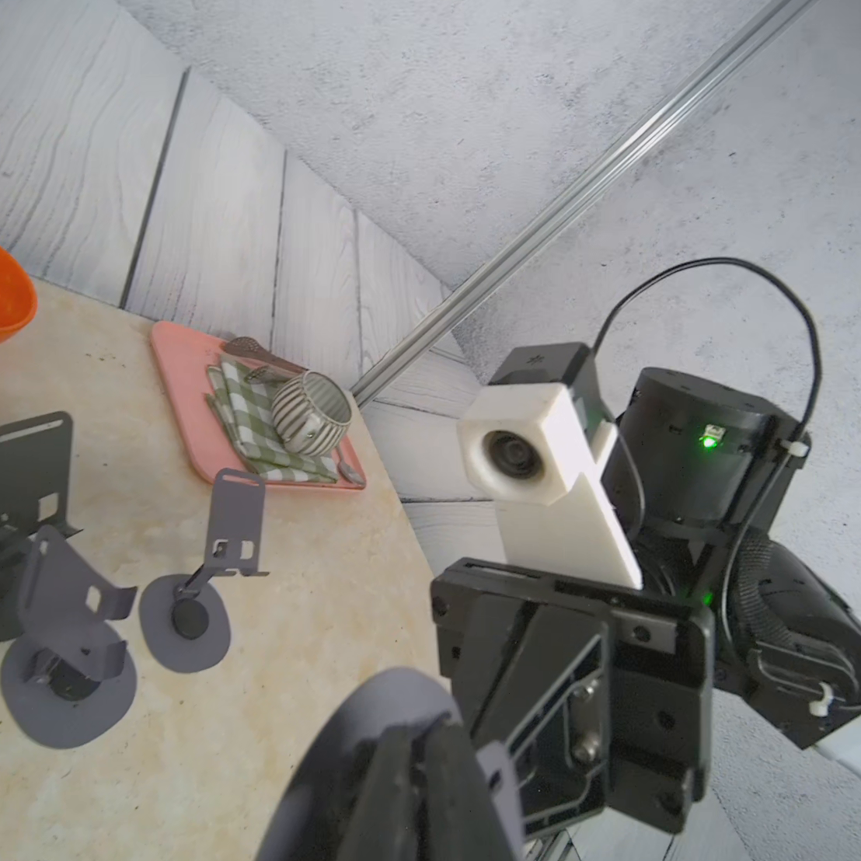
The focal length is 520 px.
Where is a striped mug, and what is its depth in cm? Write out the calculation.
Pixel: (308, 410)
Edges: (293, 378), (330, 451)
Size in the image = sqrt((330 - 293)^2 + (451 - 378)^2) = 82 px
Actual size ≈ 9.8 cm
Depth = focal length * actual size / size in the image = 520 * 9.8 / 82 = 62.1 cm
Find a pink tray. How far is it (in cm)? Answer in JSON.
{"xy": [184, 349], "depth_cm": 63.6}
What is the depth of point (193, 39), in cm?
47.3
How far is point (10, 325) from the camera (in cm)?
40.3
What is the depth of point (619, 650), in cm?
17.4
